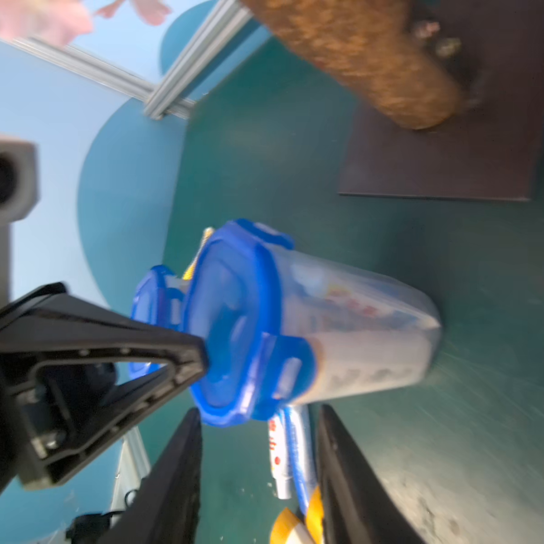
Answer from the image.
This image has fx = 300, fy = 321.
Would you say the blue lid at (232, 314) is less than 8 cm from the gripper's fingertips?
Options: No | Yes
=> Yes
